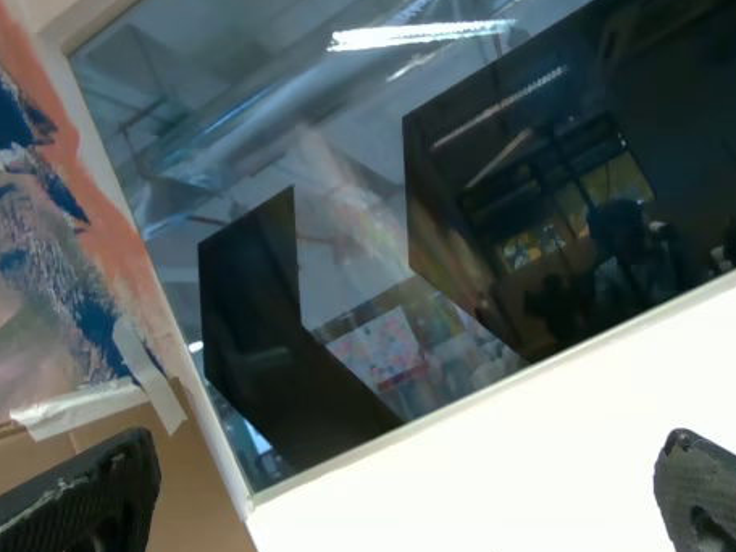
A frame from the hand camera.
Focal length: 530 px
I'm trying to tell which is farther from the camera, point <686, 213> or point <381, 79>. point <381, 79>
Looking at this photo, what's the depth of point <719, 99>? 67.9 cm
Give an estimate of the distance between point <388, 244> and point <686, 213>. 42.8 cm
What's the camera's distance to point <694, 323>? 64.5 cm
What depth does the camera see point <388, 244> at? 82.0 cm
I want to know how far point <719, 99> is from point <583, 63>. 18.9 cm
